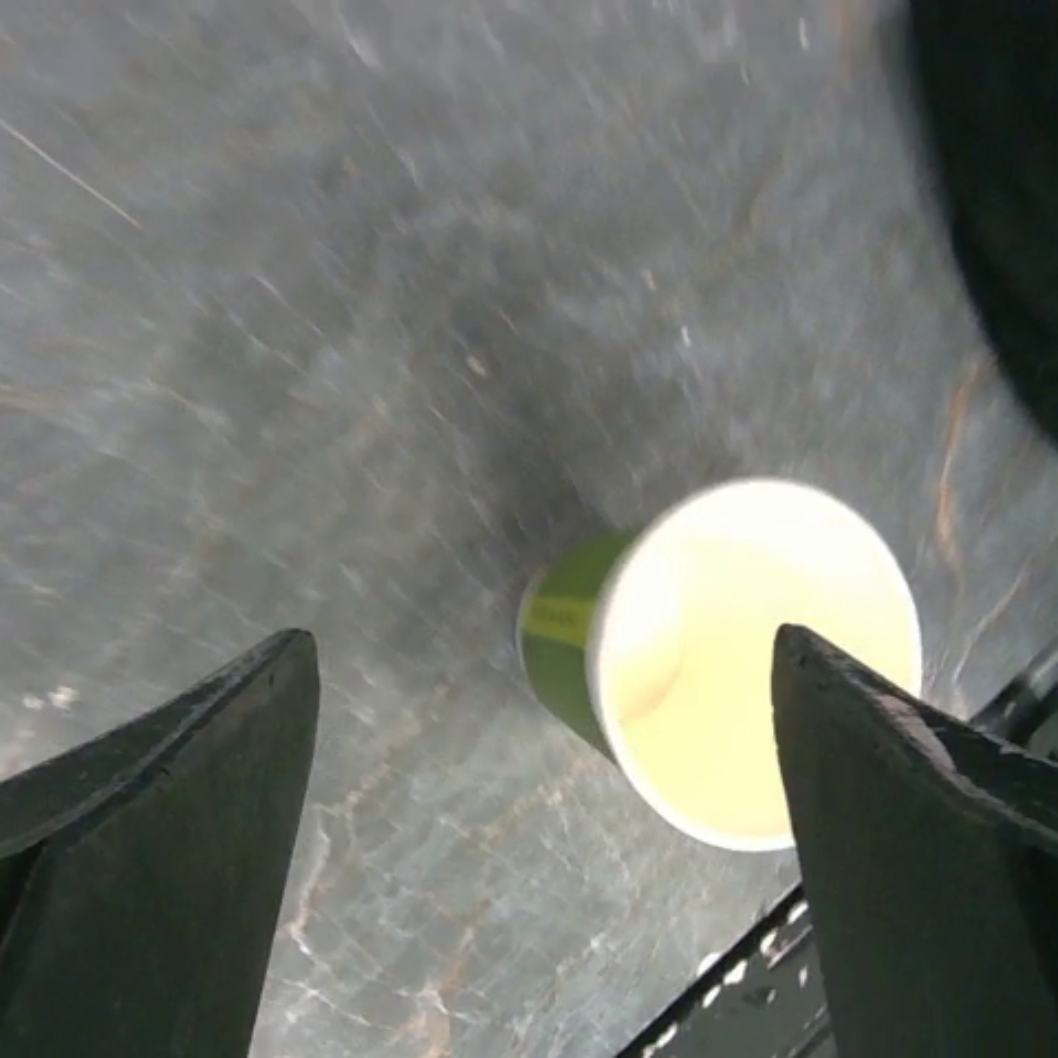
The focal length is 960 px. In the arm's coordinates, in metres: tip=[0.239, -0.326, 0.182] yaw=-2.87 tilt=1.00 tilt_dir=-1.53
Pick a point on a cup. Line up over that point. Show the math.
Cup: pixel (710, 574)
Spot straight below the gripper: (372, 632)
Gap right in the image ~ 0.080 m
Gap up in the image ~ 0.016 m
Image right, in the arm's axes = (cos(yaw), sin(yaw)) = (cos(-2.87), sin(-2.87)) = (-0.963, -0.268)
Image up, in the arm's axes = (-sin(yaw), cos(yaw)) = (0.268, -0.963)
Move = gap right * image right + gap up * image up = 0.080 * (-0.963, -0.268) + 0.016 * (0.268, -0.963) = (-0.073, -0.037) m
Goal = tip + move = (0.239, -0.326) + (-0.073, -0.037) = (0.166, -0.363) m
Distance to move = sqrt((-0.073)**2 + (-0.037)**2) = 0.082 m
Lined up before moving (within 0.02 m)? 0.082 >= 0.02, so no
